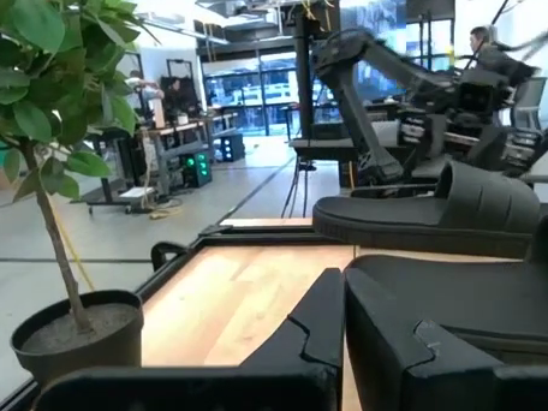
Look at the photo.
- As seen in the photo, which lies farther from the camera: the surface at (154,155) or the surface at (357,94)?
- Comparing the surface at (154,155) with the surface at (357,94), the object at greater depth is the surface at (154,155).
- Is the surface at (30,310) nearer the camera than the surface at (160,275) is? Answer yes or no.
- no
- Less than 0.3 meters from the camera: is that where the surface at (520,133) is? Answer yes or no.
- no
- Please report the distance between the lens and the surface at (180,136). Report lengths in meters.
- The distance from the camera to the surface at (180,136) comes out to 5.17 meters.
- Say the depth of the surface at (279,71). Report lengths in meters.
- The z-distance from the camera to the surface at (279,71) is 5.28 meters.
